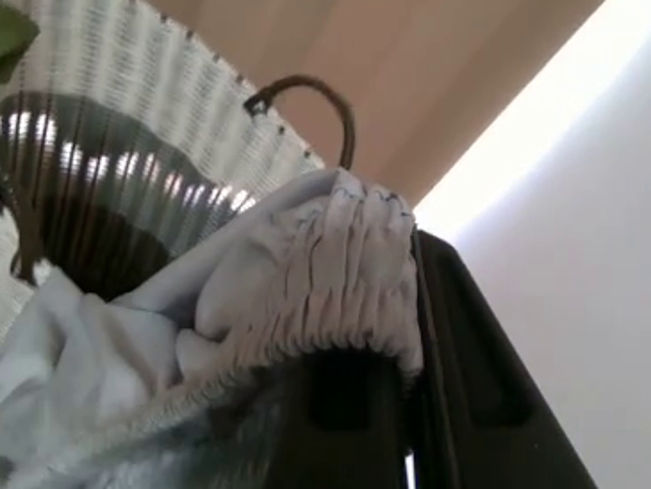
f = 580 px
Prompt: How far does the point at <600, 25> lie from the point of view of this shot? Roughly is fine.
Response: 761 mm.

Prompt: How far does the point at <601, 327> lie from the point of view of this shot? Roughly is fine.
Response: 664 mm.

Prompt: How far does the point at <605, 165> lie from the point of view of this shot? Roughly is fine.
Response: 706 mm.

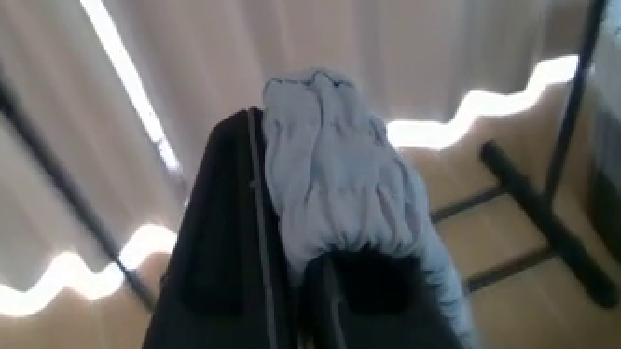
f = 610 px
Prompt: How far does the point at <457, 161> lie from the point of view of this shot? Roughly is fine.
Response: 1357 mm.

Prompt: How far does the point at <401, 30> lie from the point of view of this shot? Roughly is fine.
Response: 1156 mm.

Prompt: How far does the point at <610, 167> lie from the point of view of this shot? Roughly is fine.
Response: 1085 mm.

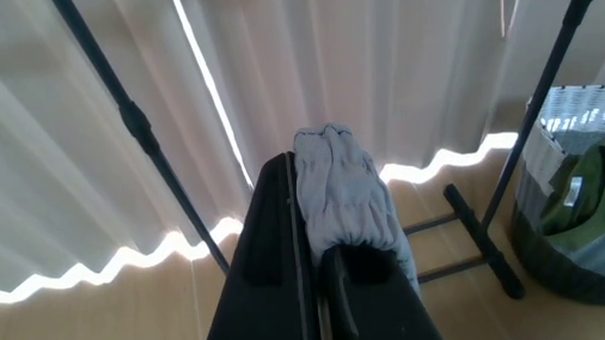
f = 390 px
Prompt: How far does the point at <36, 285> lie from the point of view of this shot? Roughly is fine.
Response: 1244 mm.

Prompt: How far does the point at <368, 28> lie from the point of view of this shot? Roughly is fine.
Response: 939 mm.

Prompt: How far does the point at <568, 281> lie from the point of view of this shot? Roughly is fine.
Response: 1032 mm.

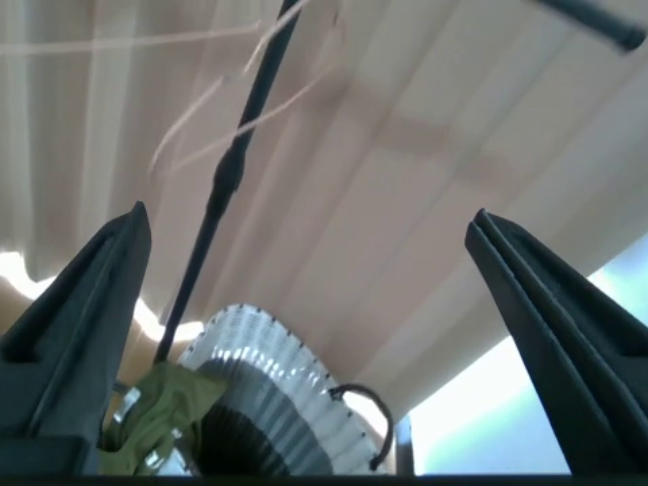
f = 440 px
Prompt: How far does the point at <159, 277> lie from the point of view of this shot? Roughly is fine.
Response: 1113 mm.

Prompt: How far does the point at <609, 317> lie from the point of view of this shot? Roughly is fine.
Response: 136 mm.

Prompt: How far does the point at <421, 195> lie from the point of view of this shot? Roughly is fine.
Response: 974 mm.

